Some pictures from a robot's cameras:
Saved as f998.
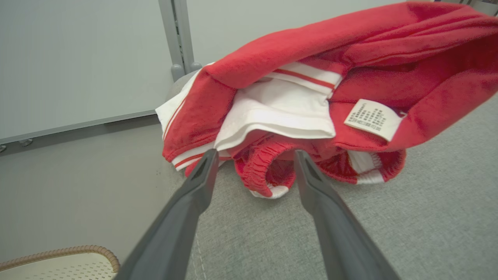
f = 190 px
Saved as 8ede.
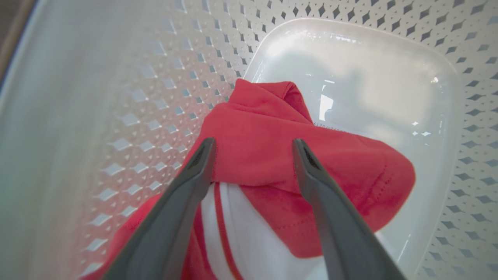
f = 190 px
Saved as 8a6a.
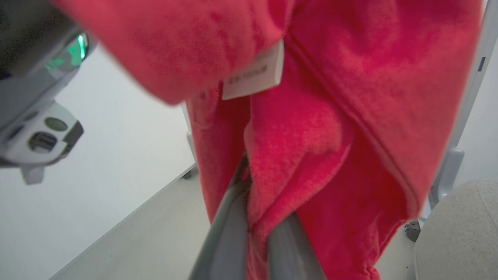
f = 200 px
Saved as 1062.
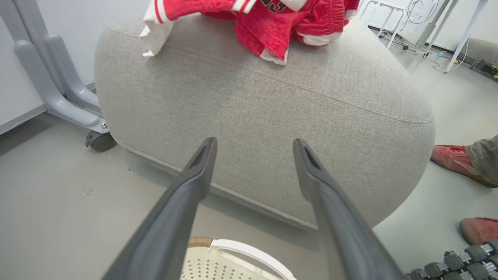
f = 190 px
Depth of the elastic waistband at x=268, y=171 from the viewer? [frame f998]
Roughly 14.2 cm
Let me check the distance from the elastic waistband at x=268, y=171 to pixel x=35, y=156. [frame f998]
Roughly 92.3 cm
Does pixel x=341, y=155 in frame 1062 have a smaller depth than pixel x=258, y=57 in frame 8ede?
No
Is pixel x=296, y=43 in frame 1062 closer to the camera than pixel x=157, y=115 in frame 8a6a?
Yes
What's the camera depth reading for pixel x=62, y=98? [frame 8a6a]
Roughly 51.5 cm
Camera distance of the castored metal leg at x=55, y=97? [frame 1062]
Roughly 47.1 cm
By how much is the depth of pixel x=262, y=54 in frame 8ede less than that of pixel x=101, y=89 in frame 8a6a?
42.2 cm
